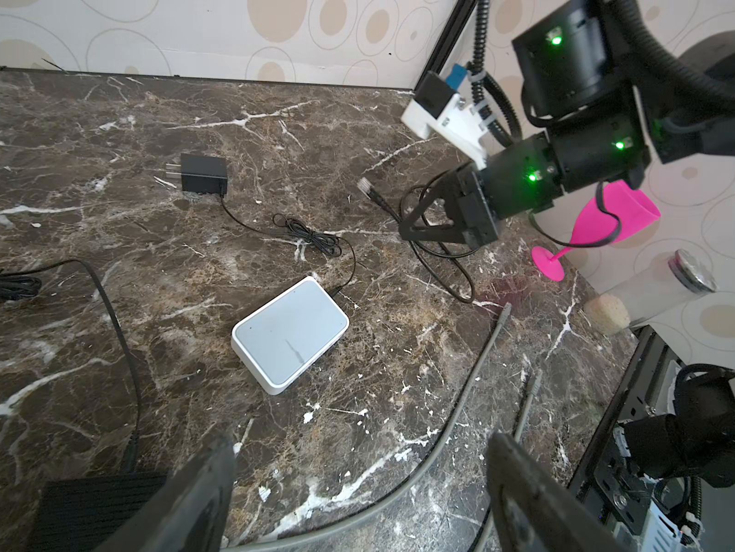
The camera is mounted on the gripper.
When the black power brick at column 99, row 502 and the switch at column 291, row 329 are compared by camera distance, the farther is the switch.
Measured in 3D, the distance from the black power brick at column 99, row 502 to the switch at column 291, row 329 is 6.6 inches.
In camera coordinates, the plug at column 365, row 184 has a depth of 19.6 inches.
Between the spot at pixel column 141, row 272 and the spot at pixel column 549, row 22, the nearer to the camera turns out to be the spot at pixel column 549, row 22.
